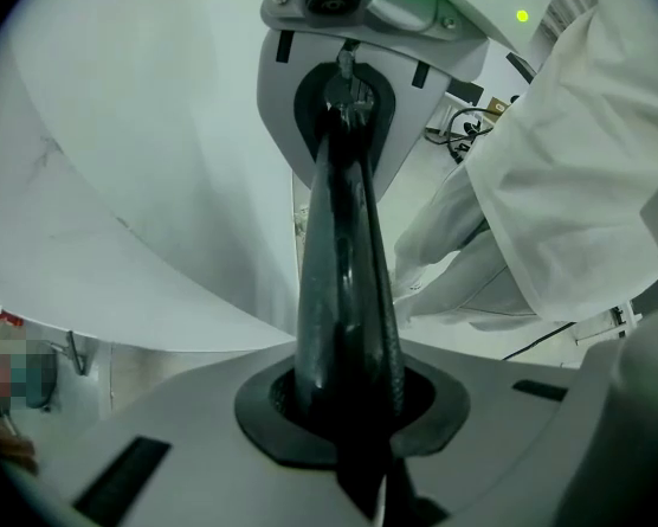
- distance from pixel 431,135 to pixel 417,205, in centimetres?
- Approx. 182.7 cm
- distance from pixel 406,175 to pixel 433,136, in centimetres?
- Approx. 142.2 cm
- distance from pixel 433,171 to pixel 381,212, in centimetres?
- Approx. 114.5 cm
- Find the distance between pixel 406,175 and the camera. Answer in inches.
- Approx. 67.8 in
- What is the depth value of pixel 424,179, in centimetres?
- Approx. 172.2 cm
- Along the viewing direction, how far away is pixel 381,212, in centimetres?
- Approx. 146.6 cm
